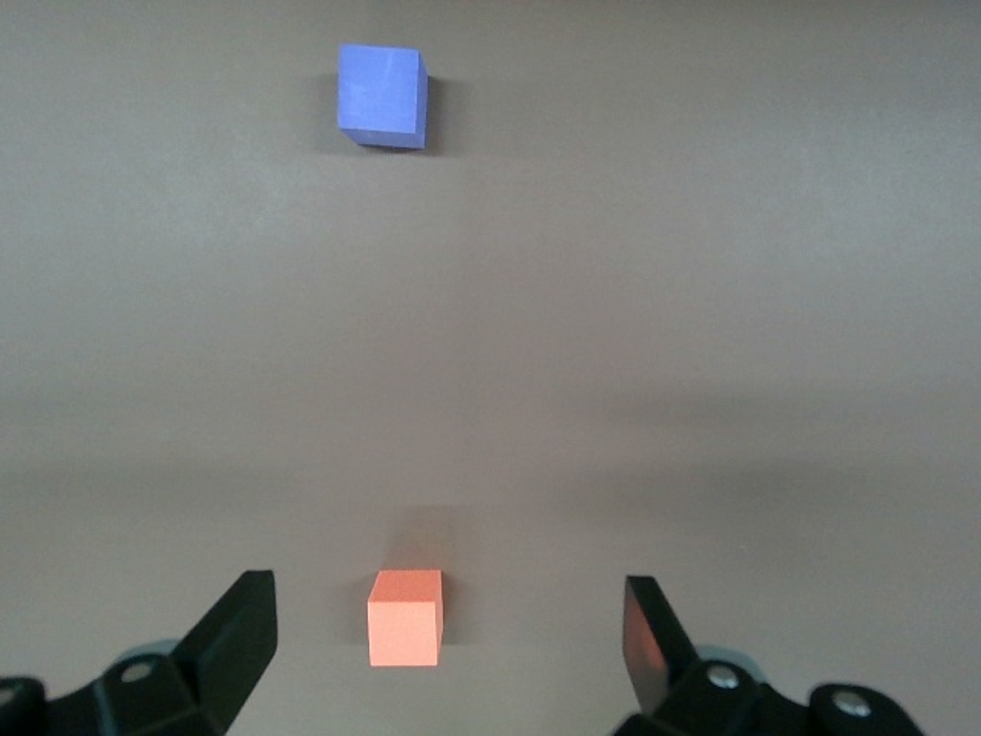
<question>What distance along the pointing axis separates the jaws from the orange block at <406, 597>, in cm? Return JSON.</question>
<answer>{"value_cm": 35.0}</answer>
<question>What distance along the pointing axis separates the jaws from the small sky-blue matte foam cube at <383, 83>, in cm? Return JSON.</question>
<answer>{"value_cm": 31.2}</answer>
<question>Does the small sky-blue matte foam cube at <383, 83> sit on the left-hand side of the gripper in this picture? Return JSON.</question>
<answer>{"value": true}</answer>
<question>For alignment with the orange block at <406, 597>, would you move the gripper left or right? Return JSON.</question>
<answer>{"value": "left"}</answer>
